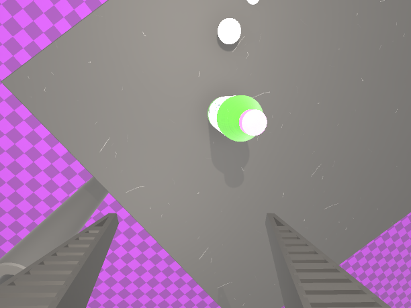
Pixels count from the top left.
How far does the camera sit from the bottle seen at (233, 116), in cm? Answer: 29.2
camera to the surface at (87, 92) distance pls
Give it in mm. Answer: 413
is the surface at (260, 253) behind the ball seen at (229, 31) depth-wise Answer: yes
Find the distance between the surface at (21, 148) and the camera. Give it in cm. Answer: 121.6
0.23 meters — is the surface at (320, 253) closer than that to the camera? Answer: yes
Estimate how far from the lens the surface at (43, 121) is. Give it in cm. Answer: 41.7
